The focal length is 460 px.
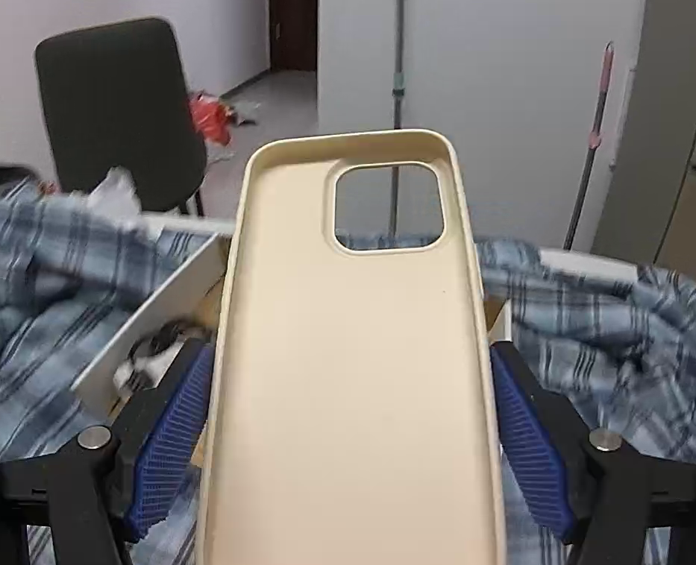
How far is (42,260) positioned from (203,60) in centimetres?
298.2

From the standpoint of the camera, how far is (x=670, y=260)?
0.87 metres

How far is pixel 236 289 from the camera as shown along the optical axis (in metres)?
0.14

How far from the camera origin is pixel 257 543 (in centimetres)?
9.8

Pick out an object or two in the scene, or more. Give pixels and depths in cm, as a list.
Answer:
- cream phone case [354,378]: 11.9 cm

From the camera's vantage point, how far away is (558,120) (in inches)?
47.05

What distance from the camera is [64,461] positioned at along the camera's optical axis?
6.5 centimetres

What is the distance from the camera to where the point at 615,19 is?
3.188 feet

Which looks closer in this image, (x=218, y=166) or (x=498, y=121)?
(x=498, y=121)

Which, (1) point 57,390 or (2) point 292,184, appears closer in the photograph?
(2) point 292,184

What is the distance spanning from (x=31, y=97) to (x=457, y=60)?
169.5cm

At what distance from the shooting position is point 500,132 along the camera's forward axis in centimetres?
126.2

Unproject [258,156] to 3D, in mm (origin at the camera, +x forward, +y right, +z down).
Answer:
(159, -32, -45)

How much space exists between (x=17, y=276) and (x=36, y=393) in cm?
9.7

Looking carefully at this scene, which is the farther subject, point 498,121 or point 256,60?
point 256,60

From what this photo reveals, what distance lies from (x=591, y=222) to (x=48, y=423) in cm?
154.5

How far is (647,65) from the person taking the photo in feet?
3.10

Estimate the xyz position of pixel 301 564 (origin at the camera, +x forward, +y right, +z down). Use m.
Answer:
(0.094, -0.011, 0.068)
